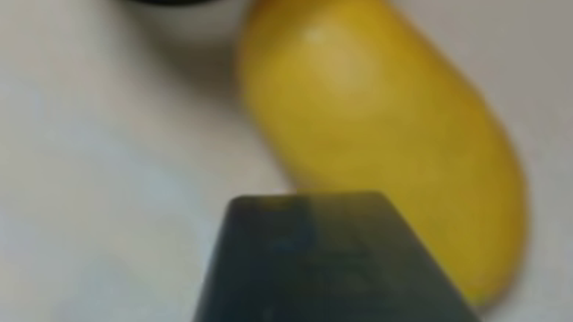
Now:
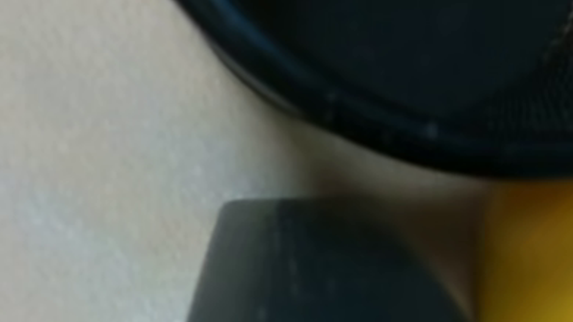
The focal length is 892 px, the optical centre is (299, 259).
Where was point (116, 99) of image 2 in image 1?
[47, 0]
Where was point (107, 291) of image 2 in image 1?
[54, 119]
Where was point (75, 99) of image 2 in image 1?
[22, 2]
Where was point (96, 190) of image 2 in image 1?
[40, 56]
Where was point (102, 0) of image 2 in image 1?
out of view
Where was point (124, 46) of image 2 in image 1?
out of view
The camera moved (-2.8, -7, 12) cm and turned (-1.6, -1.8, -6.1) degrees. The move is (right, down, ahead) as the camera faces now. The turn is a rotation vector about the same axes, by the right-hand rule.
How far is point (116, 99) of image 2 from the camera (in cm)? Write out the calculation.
Same point in image 1: (47, 0)
Lens distortion: small
With the camera's turn undone = (47, 0) rotated by (1.6, 1.8, 6.1) degrees = (105, -49)
Shift in y = -49 - 99 = -148 px
Pixels from centre = -49 - 259 = -308 px
Depth = (focal length * move down - pixels from centre * move ahead) / shift = (892 * (-7) - (-308) * 12) / (-148) = (-6244 - (-3696)) / (-148) = -2548 / (-148) = 17.2 cm
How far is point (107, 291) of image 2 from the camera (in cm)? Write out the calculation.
Same point in image 1: (54, 119)
Lens distortion: small
With the camera's turn undone = (54, 119) rotated by (1.6, 1.8, 6.1) degrees = (100, 71)
Shift in y = 71 - 291 = -220 px
Pixels from centre = 71 - 259 = -188 px
Depth = (focal length * move down - pixels from centre * move ahead) / shift = (892 * (-7) - (-188) * 12) / (-220) = (-6244 - (-2256)) / (-220) = -3988 / (-220) = 18.1 cm
